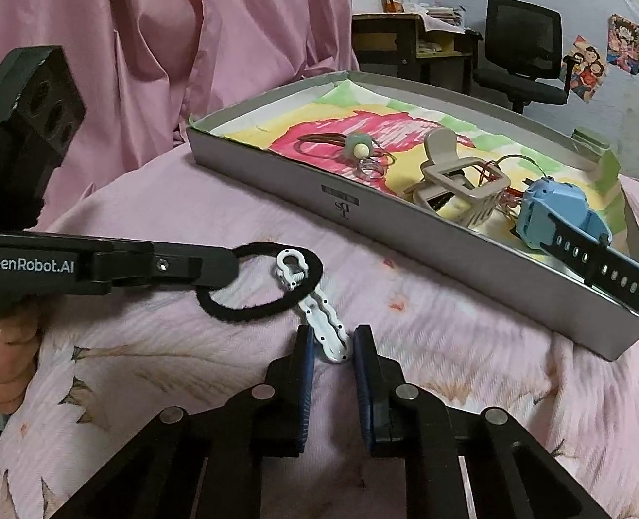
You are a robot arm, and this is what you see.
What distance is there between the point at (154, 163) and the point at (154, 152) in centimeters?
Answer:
19.1 cm
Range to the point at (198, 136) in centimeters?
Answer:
20.8 cm
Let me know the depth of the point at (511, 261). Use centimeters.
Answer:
10.9 cm
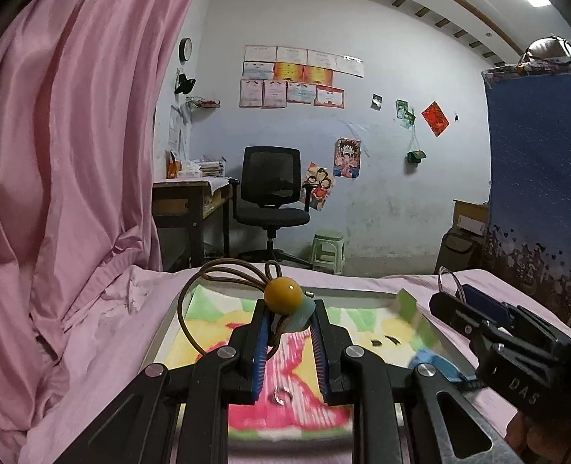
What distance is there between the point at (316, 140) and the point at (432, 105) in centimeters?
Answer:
151.7 cm
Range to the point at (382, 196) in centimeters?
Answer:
219.2 cm
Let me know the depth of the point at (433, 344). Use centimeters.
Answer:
26.3 cm
